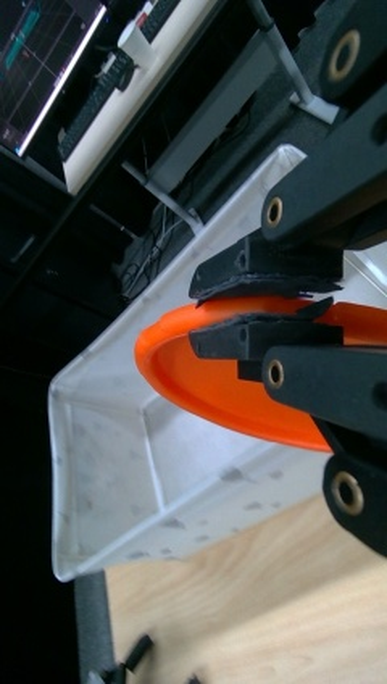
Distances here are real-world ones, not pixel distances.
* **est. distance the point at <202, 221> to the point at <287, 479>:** 6 feet
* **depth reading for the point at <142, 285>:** 7 feet
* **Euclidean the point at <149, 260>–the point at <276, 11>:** 5 feet
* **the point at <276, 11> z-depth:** 6 feet
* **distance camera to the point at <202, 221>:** 6 feet
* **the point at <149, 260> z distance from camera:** 7 feet
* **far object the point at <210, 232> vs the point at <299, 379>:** the point at <210, 232>
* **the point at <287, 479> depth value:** 1 foot
